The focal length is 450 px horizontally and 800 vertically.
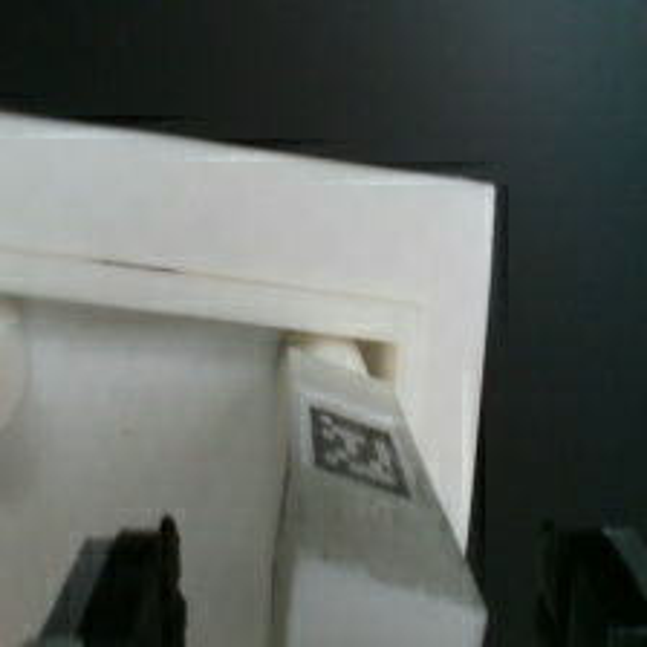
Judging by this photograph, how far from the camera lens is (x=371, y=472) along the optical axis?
0.091 metres

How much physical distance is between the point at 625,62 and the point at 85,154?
0.169m

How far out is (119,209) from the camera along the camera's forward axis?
11.9 centimetres

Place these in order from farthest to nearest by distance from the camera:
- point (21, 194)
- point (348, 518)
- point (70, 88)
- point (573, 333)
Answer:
point (573, 333) > point (70, 88) > point (21, 194) > point (348, 518)

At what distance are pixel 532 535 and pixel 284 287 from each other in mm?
115

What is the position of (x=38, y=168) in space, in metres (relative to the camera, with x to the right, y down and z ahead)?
(-0.073, -0.021, 0.116)

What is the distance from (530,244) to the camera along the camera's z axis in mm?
160

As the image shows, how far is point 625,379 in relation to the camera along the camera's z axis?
17.0 cm

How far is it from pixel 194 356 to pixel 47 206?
0.168ft

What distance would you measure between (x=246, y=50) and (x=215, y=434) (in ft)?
0.240

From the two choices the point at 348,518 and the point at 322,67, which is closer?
the point at 348,518

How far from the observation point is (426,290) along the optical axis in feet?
0.423

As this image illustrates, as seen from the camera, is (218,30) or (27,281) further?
(218,30)

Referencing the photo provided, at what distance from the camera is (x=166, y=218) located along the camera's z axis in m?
0.120

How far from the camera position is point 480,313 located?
13.1 centimetres

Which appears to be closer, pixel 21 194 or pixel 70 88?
pixel 21 194

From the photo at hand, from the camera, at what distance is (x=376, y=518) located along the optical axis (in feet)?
0.264

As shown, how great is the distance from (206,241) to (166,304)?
0.049ft

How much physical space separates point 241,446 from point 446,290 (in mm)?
77

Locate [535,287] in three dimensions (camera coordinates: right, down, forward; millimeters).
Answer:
(74, -6, 163)

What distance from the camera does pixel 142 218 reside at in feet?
0.393

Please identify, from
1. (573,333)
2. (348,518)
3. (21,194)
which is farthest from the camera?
(573,333)

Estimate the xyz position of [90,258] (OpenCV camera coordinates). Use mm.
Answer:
(-62, -9, 120)
